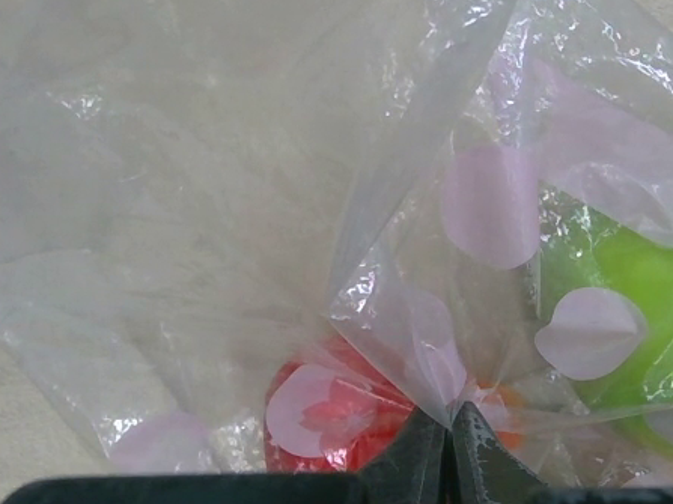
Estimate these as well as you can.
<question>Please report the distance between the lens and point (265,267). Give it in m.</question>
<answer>~0.214 metres.</answer>
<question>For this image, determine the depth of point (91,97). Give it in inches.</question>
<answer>~8.6 inches.</answer>
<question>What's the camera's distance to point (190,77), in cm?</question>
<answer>~21.4 centimetres.</answer>
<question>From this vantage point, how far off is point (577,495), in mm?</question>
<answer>~32 millimetres.</answer>
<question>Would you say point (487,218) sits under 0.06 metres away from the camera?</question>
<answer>Nope.</answer>
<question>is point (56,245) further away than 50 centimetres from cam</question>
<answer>Nope.</answer>
